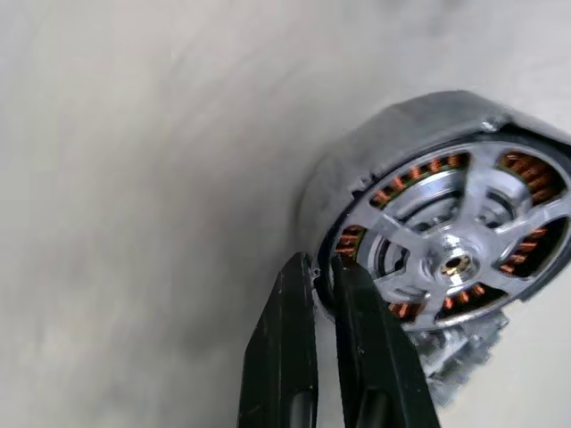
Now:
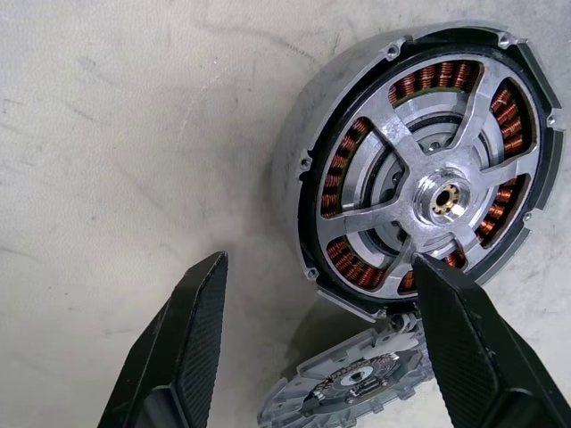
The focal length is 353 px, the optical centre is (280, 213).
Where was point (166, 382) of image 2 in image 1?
on the gripper
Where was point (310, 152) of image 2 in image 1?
moved
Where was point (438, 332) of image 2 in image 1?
on the gripper
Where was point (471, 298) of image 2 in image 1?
on the gripper
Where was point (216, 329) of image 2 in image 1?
on the gripper
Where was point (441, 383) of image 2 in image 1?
on the gripper
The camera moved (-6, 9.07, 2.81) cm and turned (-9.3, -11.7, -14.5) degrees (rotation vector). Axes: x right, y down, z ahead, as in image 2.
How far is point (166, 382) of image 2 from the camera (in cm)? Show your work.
In image 1: it moves with the camera, so can't triangulate
Depth by eye ≈ 6.1 cm
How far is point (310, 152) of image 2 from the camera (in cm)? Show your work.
In image 1: it moved, so can't triangulate
Depth by eye ≈ 9.2 cm
